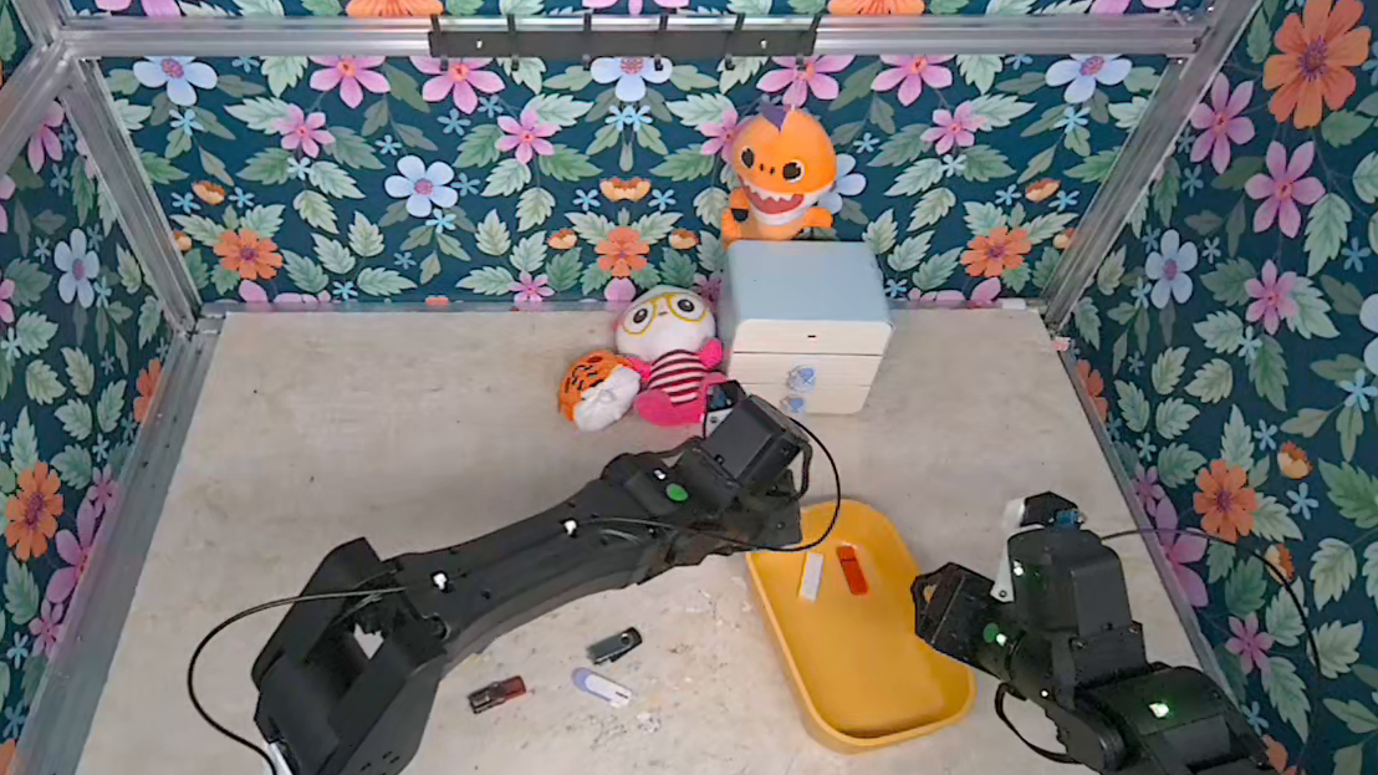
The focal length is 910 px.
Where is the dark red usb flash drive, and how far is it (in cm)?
(493, 696), 89.1 cm
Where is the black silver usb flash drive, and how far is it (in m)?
(611, 649), 0.921 m
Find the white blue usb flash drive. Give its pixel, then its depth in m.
(593, 684), 0.897 m
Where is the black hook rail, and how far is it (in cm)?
(443, 45), 93.9 cm
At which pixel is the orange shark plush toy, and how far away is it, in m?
(782, 171), 0.985 m
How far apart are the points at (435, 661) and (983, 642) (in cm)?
42.8
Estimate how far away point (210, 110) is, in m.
1.036
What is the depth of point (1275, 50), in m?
0.890
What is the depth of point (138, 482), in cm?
110.7
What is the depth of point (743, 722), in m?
0.881
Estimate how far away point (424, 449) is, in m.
1.095
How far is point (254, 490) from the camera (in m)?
1.052
